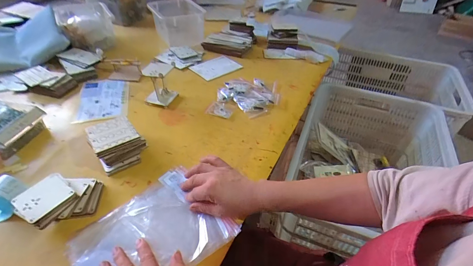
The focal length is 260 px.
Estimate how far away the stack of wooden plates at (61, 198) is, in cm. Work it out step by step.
Opposite edges: (13, 211), (103, 183)
Physical size ≈ 16.8 cm
Size in the image = √((103 − 13)² + (211 − 183)²) = 94 px
Depth = focal length × physical size ÷ size in the image = 260 × 16.8 ÷ 94 = 46.5 cm
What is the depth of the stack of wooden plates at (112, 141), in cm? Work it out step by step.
Opposite edges: (107, 120), (128, 167)
Physical size ≈ 11.4 cm
Size in the image = √((128 − 107)² + (167 − 120)²) = 51 px
Depth = focal length × physical size ÷ size in the image = 260 × 11.4 ÷ 51 = 58.1 cm
